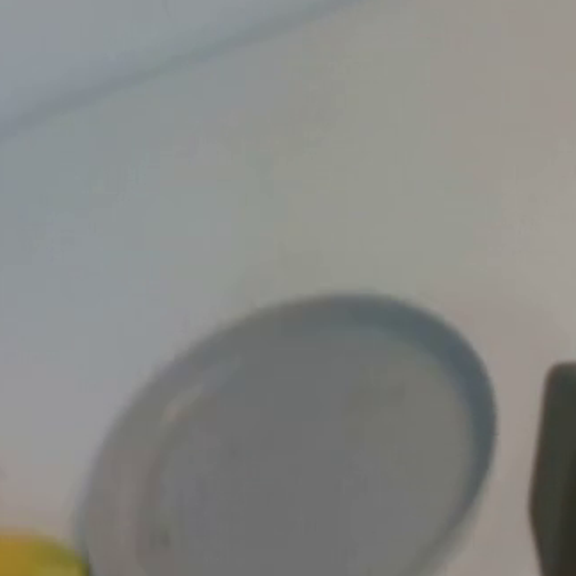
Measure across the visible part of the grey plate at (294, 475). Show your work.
Physical span ≈ 19.9 cm
Opposite edges: (94, 569), (489, 385)
Span in pixels = √((489 − 94)² + (569 − 385)²) = 436 px
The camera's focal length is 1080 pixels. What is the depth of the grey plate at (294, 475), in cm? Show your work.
Depth = focal length × physical span / span in pixels = 1080 × 19.9 / 436 = 49.3 cm
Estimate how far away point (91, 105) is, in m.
0.955
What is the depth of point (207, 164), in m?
0.800
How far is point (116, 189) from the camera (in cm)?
83.1
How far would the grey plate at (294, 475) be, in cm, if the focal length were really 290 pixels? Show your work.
Depth = focal length × physical span / span in pixels = 290 × 19.9 / 436 = 13.2 cm
